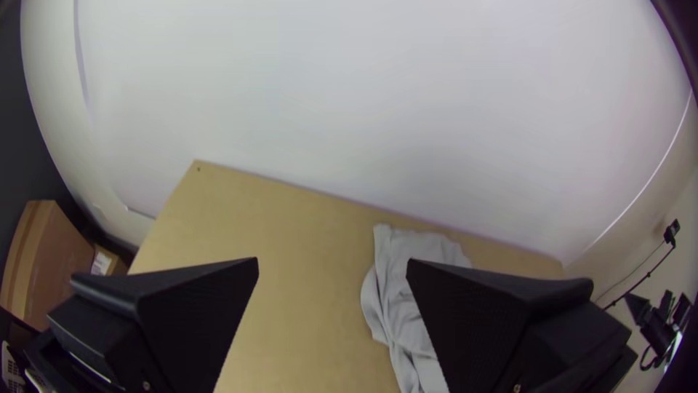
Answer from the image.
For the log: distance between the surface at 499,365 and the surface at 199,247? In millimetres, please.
428

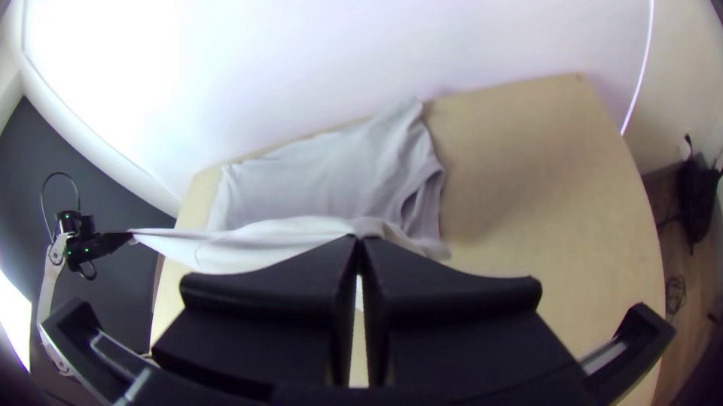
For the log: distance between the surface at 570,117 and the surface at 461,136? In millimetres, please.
197

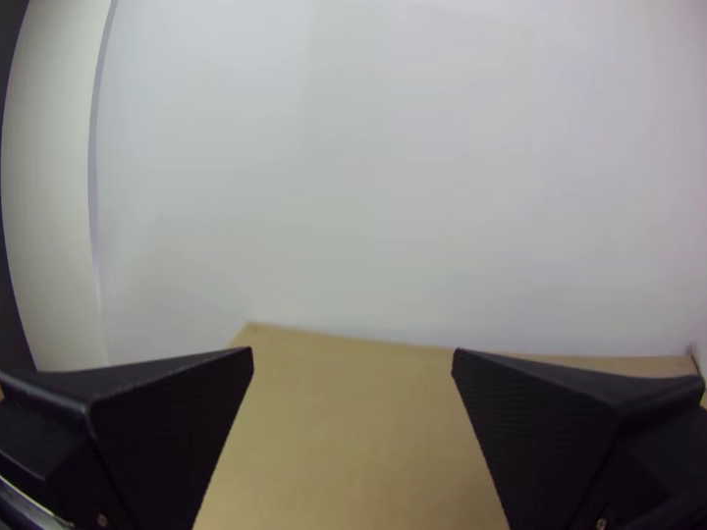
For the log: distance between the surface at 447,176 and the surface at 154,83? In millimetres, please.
539

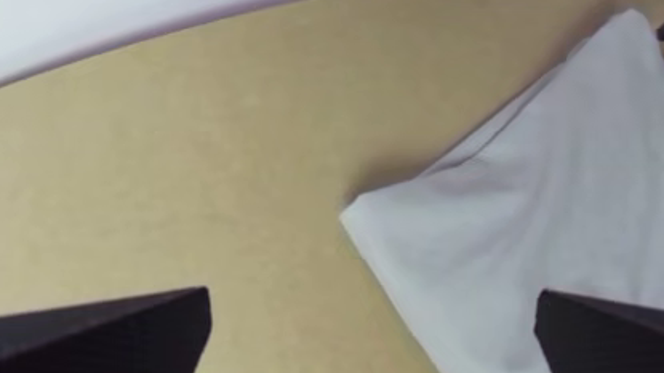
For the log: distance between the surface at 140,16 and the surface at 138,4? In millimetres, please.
16

